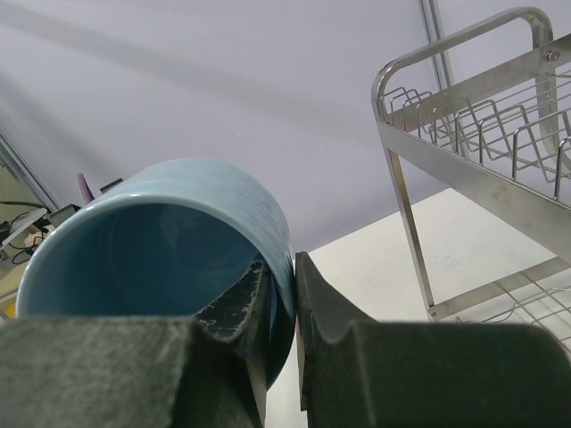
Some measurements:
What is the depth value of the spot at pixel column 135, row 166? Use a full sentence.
From the lens, the spot at pixel column 135, row 166 is about 84.1 cm away.

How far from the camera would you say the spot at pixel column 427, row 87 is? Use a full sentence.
The estimated depth of the spot at pixel column 427, row 87 from the camera is 88.3 cm.

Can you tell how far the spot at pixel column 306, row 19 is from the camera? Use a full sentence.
From the lens, the spot at pixel column 306, row 19 is about 78.0 cm away.

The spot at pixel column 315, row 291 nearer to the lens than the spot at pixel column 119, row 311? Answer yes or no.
Yes

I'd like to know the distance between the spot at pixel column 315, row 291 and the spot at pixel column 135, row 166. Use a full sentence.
The actual distance between the spot at pixel column 315, row 291 and the spot at pixel column 135, row 166 is close to 84.7 cm.

